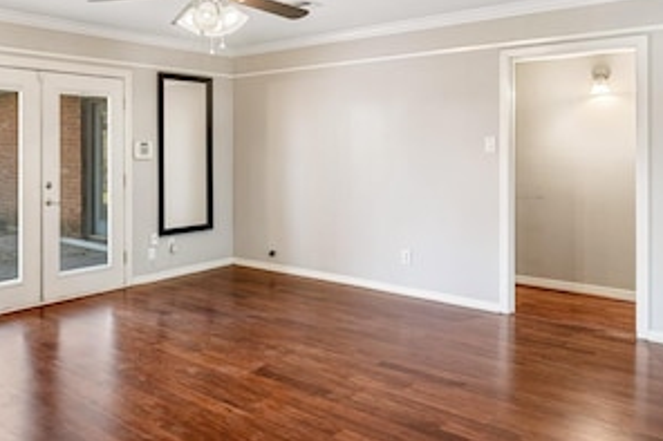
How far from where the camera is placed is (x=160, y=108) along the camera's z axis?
603 cm

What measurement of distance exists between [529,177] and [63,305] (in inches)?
190

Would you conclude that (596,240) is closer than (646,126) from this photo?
No

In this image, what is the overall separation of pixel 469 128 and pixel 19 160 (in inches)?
154

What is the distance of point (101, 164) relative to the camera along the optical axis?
5469 millimetres

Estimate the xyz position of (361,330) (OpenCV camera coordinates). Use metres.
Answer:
(0.18, 0.83, 4.86)

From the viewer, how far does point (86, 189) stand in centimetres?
534

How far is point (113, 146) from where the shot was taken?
5.53 m

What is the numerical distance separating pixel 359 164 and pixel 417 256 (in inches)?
41.2

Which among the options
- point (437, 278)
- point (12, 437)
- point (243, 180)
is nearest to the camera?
point (12, 437)

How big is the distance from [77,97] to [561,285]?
5085mm

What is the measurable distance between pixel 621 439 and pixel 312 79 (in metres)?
4.24

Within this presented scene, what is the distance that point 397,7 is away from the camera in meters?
5.17

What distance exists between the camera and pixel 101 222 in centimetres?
554

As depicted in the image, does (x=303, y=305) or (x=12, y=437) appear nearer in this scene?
(x=12, y=437)

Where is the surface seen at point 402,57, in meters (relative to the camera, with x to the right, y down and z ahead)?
(0.61, -1.55, 5.84)

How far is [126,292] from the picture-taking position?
5629 mm

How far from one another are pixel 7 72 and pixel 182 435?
11.2 ft

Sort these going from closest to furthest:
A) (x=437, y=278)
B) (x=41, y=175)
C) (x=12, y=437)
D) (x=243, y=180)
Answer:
(x=12, y=437) < (x=41, y=175) < (x=437, y=278) < (x=243, y=180)

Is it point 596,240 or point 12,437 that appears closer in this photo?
point 12,437

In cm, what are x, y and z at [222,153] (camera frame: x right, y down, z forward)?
(-130, -79, 692)

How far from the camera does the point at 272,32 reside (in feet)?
19.6

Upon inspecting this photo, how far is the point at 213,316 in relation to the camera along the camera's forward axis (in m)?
4.99
